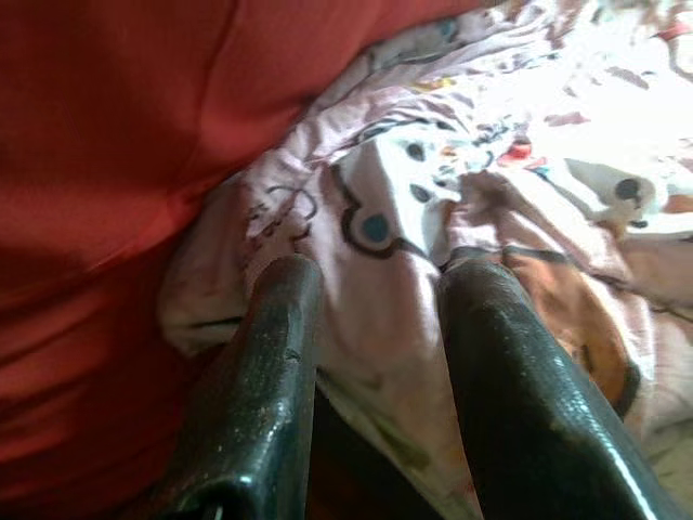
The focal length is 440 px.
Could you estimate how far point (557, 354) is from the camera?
64mm

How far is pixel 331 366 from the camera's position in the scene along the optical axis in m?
0.391

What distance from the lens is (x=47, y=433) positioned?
0.442 metres

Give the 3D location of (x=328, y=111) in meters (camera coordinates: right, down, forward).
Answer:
(-0.021, -0.175, 0.511)

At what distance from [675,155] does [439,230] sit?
13.05 inches

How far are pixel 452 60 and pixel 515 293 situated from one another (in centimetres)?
63.4

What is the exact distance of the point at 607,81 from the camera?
23.65 inches

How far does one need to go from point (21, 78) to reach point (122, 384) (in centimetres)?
40.1

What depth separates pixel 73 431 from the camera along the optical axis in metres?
0.469

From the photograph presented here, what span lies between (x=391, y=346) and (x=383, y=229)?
0.097 meters

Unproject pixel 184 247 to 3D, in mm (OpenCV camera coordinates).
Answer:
(-183, -15, 495)

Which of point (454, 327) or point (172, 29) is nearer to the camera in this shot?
point (454, 327)

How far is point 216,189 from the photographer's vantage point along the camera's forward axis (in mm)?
477

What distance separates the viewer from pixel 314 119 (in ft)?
1.633

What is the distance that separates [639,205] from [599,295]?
0.391 feet

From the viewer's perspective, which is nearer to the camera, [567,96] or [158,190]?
[158,190]

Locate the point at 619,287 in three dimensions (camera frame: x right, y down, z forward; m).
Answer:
(0.216, 0.021, 0.343)

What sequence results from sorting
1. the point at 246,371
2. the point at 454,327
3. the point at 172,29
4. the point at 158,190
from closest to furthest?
the point at 246,371
the point at 454,327
the point at 172,29
the point at 158,190

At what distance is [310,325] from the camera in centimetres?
7.6

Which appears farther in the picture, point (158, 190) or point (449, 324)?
point (158, 190)

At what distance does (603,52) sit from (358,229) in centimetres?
56.4

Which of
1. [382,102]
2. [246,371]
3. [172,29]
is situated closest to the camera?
[246,371]

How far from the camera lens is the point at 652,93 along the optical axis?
626 mm
